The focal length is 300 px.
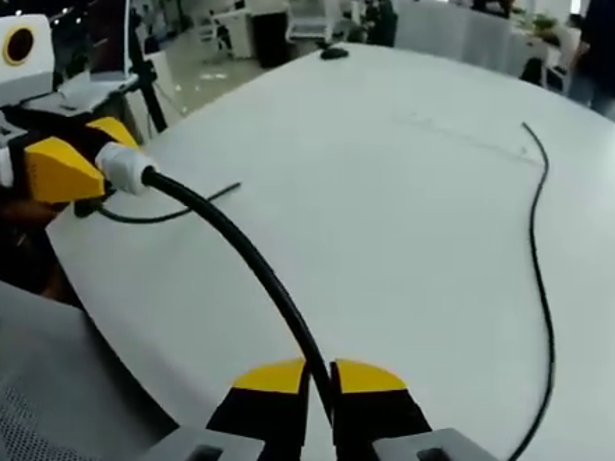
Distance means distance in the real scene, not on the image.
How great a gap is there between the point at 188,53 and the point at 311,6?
290.7 cm

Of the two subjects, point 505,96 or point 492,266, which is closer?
point 492,266

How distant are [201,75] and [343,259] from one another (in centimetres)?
392.5

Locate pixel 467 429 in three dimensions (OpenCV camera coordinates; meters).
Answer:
(0.132, 0.168, 0.177)

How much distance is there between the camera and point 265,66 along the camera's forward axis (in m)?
3.20

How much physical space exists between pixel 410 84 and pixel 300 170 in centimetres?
46.3

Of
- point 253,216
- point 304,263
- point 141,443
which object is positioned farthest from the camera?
point 253,216

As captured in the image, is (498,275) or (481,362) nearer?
(481,362)

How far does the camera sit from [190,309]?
285mm

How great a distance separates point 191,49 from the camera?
4.06m

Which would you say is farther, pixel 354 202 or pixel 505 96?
pixel 505 96

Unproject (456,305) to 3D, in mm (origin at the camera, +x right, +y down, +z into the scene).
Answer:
(148, 76, 261)

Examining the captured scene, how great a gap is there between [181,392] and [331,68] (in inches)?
33.83

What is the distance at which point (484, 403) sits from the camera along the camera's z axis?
190 millimetres

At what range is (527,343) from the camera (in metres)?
0.22

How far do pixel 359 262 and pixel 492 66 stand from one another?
1036 mm

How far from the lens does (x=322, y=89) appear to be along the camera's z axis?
658 millimetres

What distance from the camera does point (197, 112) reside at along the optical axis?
2.117 feet

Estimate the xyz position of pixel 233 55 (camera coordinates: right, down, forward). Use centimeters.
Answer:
(-107.6, -252.7, 362.8)

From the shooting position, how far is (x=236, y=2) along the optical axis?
4004 mm

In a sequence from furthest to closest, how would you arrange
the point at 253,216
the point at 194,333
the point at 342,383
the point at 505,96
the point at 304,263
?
the point at 505,96, the point at 253,216, the point at 304,263, the point at 194,333, the point at 342,383

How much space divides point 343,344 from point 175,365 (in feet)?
0.53

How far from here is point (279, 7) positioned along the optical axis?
2494 millimetres
